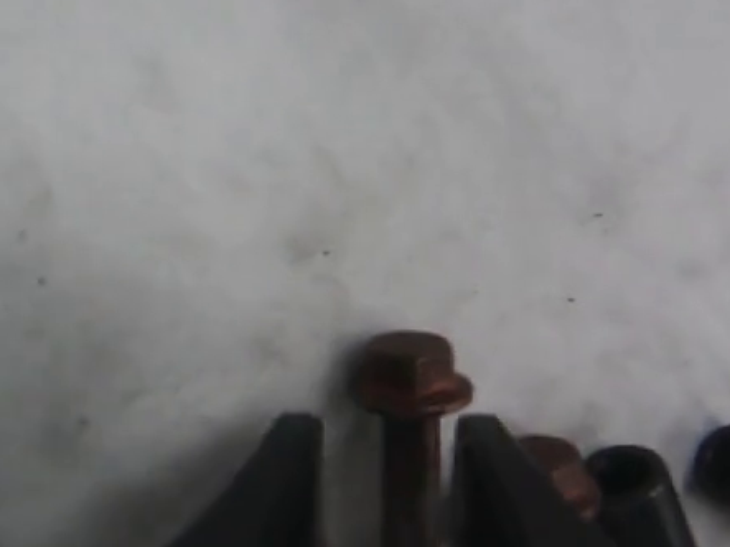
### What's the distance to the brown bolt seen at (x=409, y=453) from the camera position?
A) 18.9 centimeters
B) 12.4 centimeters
B) 12.4 centimeters

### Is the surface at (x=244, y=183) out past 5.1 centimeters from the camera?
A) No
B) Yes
B) Yes

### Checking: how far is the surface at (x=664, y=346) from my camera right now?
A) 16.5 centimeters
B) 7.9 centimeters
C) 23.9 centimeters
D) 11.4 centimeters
A) 16.5 centimeters

